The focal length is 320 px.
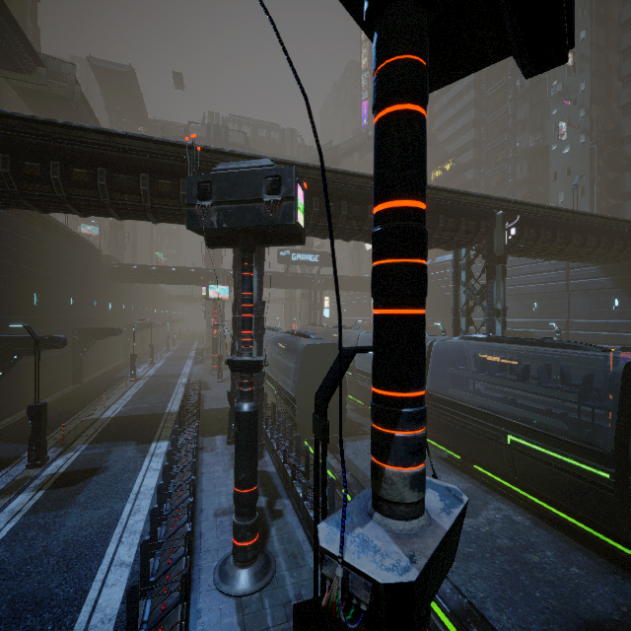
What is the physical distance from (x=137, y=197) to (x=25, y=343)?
11.3m

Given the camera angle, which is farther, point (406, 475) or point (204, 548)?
point (204, 548)

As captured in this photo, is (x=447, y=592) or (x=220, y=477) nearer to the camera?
(x=447, y=592)

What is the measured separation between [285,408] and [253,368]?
35.5 ft

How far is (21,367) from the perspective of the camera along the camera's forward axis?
1970cm

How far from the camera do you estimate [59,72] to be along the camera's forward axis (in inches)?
1062

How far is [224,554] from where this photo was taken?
7.99 m

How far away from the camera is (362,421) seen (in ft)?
70.8

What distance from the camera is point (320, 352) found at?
15719 mm

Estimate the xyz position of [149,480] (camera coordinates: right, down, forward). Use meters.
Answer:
(-6.08, 6.05, 11.55)

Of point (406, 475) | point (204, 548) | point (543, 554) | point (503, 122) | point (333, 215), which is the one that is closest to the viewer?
point (406, 475)

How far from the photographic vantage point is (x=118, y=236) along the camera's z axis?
2176 inches

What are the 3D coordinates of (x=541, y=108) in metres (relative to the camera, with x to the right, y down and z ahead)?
(29.47, -26.90, 41.09)

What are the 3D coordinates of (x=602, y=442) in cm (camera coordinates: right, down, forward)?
(981, 433, 1077)

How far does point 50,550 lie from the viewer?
26.5ft

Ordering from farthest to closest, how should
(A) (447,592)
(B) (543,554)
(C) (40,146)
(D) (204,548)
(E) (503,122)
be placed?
1. (E) (503,122)
2. (C) (40,146)
3. (B) (543,554)
4. (D) (204,548)
5. (A) (447,592)

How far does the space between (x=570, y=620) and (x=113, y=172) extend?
18.7 metres

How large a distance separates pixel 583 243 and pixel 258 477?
2290 centimetres

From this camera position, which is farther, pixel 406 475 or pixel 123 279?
pixel 123 279

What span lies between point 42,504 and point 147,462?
340 cm

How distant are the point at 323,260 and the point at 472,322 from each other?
85.7ft

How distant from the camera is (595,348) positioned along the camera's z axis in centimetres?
1025

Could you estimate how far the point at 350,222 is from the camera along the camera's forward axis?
47.9 feet
